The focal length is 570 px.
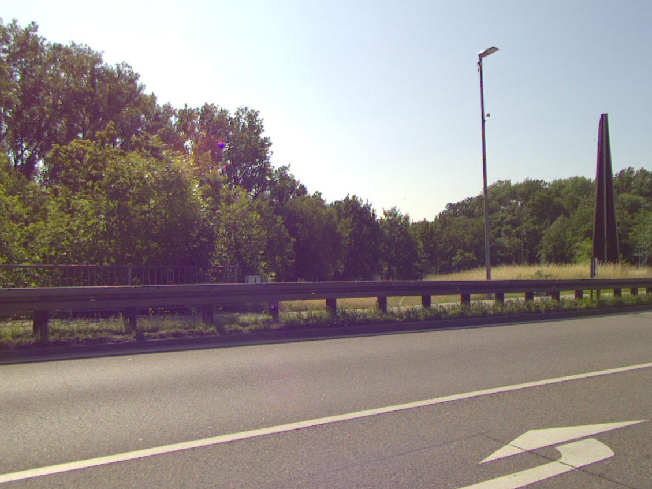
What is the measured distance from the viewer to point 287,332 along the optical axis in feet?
30.8

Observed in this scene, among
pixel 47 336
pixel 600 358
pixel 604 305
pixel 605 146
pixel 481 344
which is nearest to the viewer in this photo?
pixel 47 336

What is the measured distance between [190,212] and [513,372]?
7.78 m

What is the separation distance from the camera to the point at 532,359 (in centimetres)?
868

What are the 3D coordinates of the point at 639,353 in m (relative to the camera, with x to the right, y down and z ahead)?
(4.93, 1.67, 9.74)

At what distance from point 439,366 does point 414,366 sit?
1.36 ft

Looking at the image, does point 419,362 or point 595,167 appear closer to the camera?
point 419,362

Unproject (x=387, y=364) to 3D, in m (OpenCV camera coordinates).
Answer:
(0.79, 1.53, 7.72)

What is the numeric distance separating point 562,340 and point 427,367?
13.2ft

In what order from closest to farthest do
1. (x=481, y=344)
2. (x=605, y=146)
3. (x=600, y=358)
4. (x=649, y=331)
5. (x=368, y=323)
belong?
1. (x=600, y=358)
2. (x=481, y=344)
3. (x=368, y=323)
4. (x=649, y=331)
5. (x=605, y=146)

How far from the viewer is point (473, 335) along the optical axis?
1061cm

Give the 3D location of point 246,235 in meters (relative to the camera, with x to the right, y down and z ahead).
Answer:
(-2.00, -0.21, 13.98)

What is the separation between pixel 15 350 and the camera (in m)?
6.78

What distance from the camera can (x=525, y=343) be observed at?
32.9 feet

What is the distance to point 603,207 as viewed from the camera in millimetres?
45312

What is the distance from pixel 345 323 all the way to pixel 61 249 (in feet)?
19.8

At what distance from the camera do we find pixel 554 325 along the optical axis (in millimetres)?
12841

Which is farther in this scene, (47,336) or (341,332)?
(341,332)

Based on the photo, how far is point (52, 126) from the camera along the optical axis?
225 feet

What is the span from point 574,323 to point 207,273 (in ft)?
27.2

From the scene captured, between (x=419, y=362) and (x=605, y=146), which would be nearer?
(x=419, y=362)

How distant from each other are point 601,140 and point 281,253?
111 feet

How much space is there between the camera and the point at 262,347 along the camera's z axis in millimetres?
8544
